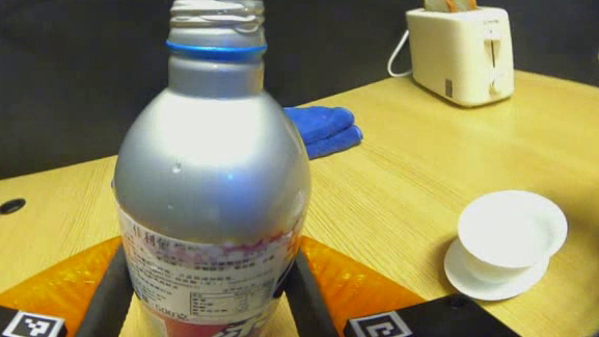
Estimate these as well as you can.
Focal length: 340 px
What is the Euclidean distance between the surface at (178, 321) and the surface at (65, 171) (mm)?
about 495 mm
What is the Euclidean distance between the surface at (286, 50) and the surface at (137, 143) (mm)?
about 495 mm
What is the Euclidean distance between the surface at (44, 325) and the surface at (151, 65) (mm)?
about 468 mm
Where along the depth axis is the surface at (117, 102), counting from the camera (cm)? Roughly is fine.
about 45 cm
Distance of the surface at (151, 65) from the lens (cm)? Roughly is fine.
about 44 cm
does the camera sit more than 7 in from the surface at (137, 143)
nope
